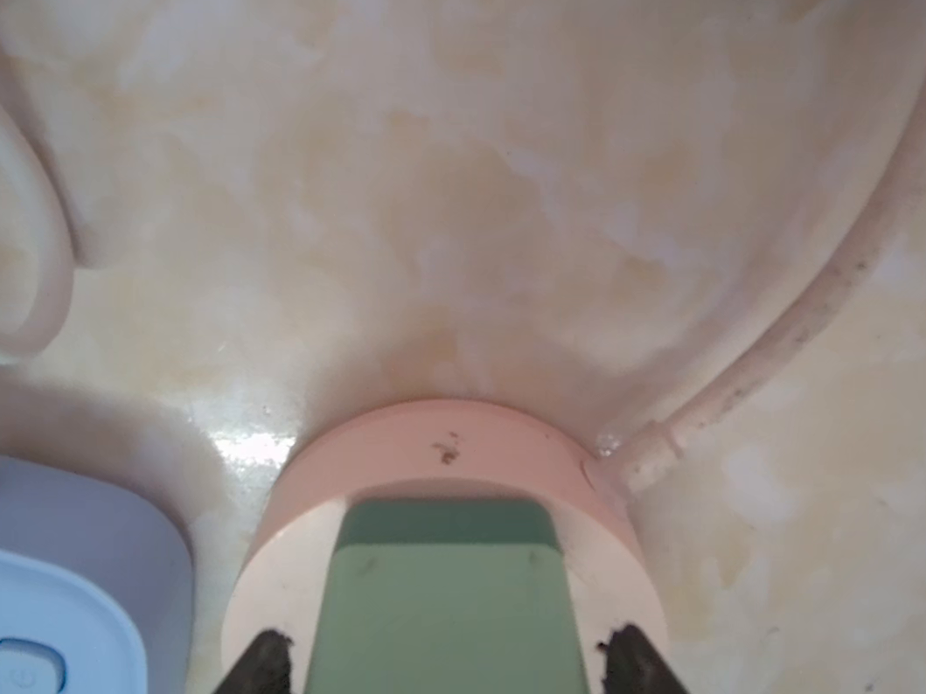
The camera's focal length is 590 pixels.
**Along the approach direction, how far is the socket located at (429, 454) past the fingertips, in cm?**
3.5 centimetres.

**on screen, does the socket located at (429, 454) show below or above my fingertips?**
Above.

